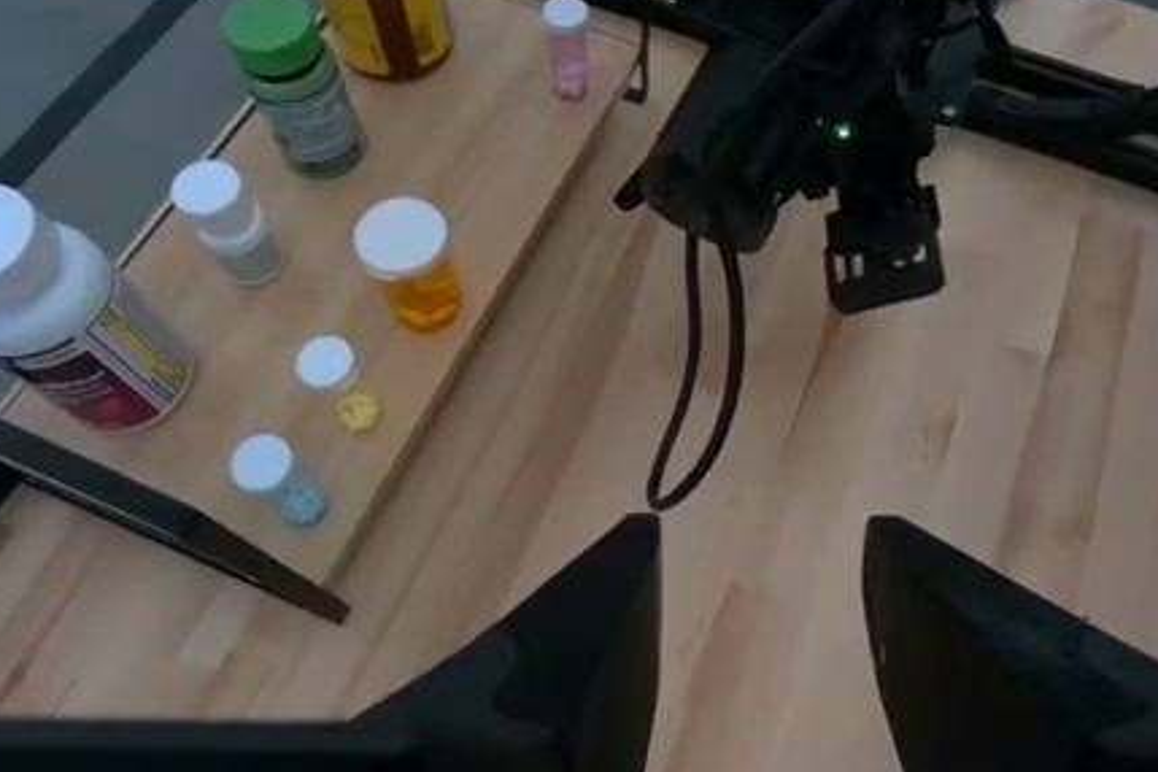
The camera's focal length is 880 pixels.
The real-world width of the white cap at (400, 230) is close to 4 cm.
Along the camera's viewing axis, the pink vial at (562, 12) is 51 cm out.
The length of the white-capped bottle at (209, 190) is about 7 cm.
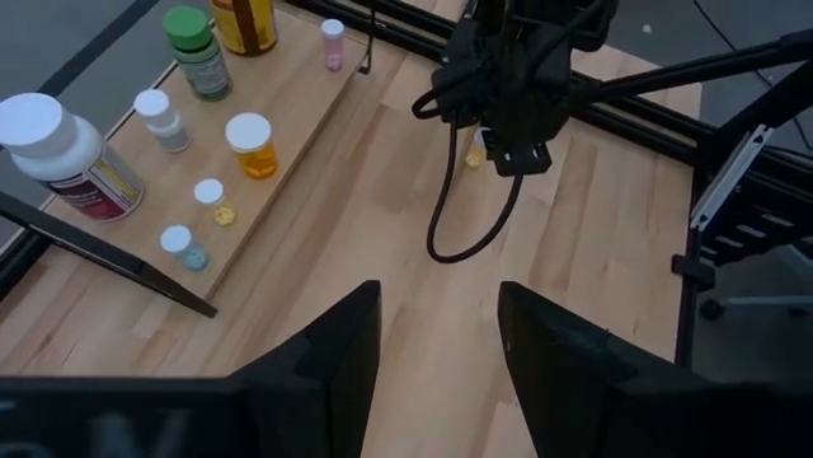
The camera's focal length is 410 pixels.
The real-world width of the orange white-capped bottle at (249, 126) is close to 4 cm.
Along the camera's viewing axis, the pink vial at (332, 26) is 50 cm out.
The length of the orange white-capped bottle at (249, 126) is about 7 cm.
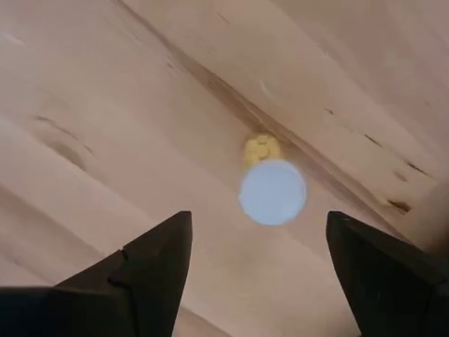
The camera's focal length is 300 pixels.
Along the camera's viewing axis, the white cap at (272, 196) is 12 cm out.
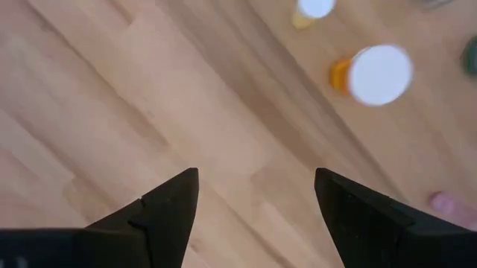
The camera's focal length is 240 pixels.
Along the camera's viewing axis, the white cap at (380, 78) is 18 cm out.
